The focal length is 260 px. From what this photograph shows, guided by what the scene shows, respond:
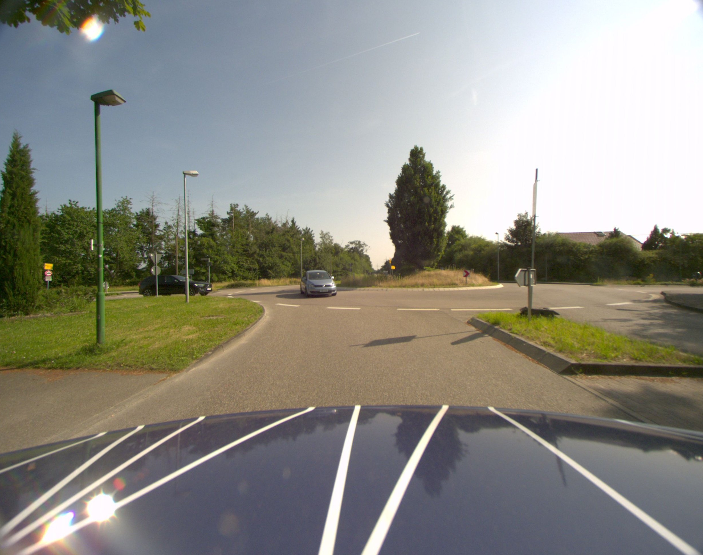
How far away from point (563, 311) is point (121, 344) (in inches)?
545

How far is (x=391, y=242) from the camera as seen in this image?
967 inches

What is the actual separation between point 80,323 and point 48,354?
478 centimetres

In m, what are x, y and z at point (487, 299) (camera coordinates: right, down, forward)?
(7.16, 1.13, 13.43)

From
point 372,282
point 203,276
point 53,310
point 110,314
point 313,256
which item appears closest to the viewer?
point 110,314

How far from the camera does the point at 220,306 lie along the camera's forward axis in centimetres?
1130

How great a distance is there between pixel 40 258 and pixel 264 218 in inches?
2438

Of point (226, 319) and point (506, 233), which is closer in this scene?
point (226, 319)

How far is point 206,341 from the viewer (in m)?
5.90

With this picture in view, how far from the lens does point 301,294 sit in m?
18.1

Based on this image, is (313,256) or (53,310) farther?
(313,256)

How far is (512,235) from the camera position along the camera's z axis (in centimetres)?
3666

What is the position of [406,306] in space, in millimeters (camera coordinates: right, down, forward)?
(2406, 1274, 11329)

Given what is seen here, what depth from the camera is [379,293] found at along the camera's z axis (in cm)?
1734

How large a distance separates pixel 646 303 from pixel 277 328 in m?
15.9

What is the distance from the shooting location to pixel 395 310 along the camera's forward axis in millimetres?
10428

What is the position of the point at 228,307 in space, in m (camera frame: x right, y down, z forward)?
(-5.19, 1.26, 11.13)

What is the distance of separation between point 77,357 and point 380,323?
6902 millimetres

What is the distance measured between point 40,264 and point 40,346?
6.72 meters

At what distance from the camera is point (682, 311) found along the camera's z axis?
29.4 ft

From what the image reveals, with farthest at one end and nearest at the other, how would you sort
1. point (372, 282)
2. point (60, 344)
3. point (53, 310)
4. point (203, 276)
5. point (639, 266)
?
1. point (203, 276)
2. point (639, 266)
3. point (372, 282)
4. point (53, 310)
5. point (60, 344)

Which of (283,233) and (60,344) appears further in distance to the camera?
(283,233)

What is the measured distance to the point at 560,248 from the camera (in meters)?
32.0
